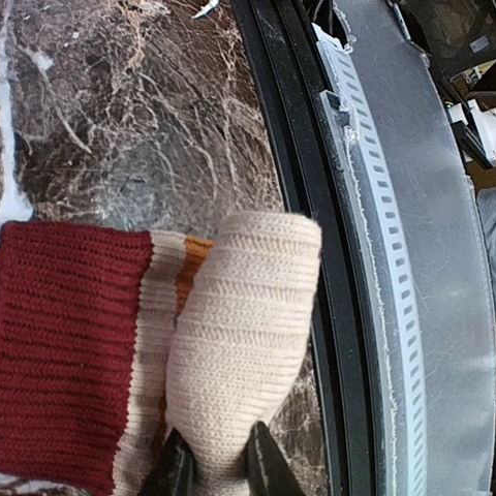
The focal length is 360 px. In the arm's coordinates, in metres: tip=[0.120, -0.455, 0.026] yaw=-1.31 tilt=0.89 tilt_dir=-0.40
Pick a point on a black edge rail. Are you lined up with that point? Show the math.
Black edge rail: at (274, 26)
Going straight down, the gripper lands at: (185, 422)
Gap right in the picture ~ 0.061 m
Gap up in the picture ~ 0.207 m
Picture right, in the arm's axes = (cos(yaw), sin(yaw)) = (cos(-1.31), sin(-1.31)) = (0.258, -0.966)
Picture up, in the arm's axes = (-sin(yaw), cos(yaw)) = (0.966, 0.258)
Move = gap right * picture right + gap up * picture up = 0.061 * (0.258, -0.966) + 0.207 * (0.966, 0.258) = (0.216, -0.006) m
Goal = tip + move = (0.120, -0.455) + (0.216, -0.006) = (0.336, -0.461) m
Length of the move = sqrt(0.216**2 + (-0.006)**2) = 0.216 m
Lined up (within 0.02 m)? 0.216 >= 0.02, so no
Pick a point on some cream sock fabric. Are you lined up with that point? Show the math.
Cream sock fabric: at (239, 340)
Going straight down, the gripper lands at: (185, 422)
Gap right in the picture ~ -0.005 m, after correcting for the viewing angle (in raw pixels, the point is right of the landing spot)
Gap up in the picture ~ 0.027 m
Picture right, in the arm's axes = (cos(yaw), sin(yaw)) = (cos(-1.31), sin(-1.31)) = (0.258, -0.966)
Picture up, in the arm's axes = (-sin(yaw), cos(yaw)) = (0.966, 0.258)
Move = gap right * picture right + gap up * picture up = -0.005 * (0.258, -0.966) + 0.027 * (0.966, 0.258) = (0.025, 0.012) m
Goal = tip + move = (0.120, -0.455) + (0.025, 0.012) = (0.145, -0.443) m
Length of the move = sqrt(0.025**2 + 0.012**2) = 0.028 m
Lined up (within 0.02 m)? 0.028 >= 0.02, so no
